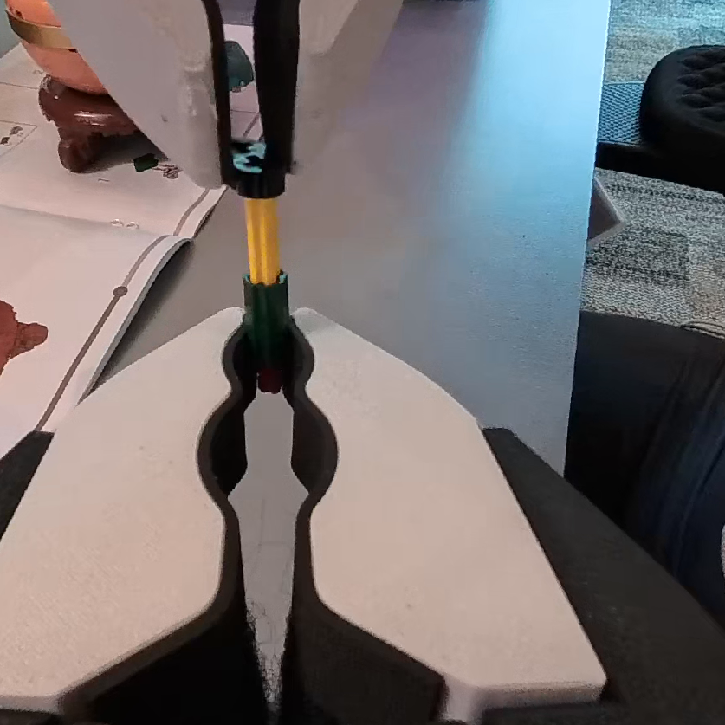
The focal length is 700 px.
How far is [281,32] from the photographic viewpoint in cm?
8.7

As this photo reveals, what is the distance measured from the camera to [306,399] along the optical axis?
0.10 m

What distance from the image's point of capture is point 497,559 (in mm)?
79

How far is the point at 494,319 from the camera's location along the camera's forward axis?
0.799 feet

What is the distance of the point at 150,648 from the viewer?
6.5 cm

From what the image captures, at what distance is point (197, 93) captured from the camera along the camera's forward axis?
0.282 feet

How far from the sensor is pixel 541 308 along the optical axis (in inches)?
9.75
